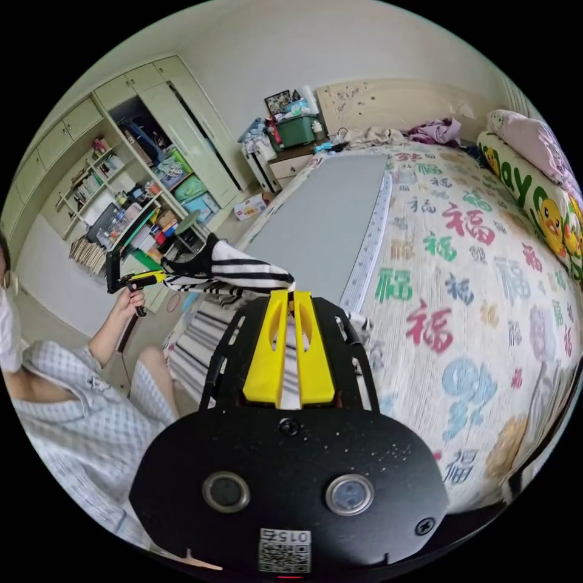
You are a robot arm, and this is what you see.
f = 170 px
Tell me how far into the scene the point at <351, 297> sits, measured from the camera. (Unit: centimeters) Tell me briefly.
The point at <351, 297> has a depth from the camera of 48.6 centimeters.
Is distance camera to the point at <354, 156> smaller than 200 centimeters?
yep
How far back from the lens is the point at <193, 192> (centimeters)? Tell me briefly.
In camera coordinates, the point at <193, 192> has a depth of 209.5 centimeters.
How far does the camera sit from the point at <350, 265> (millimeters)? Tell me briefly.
Looking through the camera, the point at <350, 265> is about 541 millimeters away.
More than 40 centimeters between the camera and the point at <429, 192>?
yep
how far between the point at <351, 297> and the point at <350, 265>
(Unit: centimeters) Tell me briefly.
The straight-line distance between the point at <351, 297> and the point at <350, 265> is 12.2 centimeters.
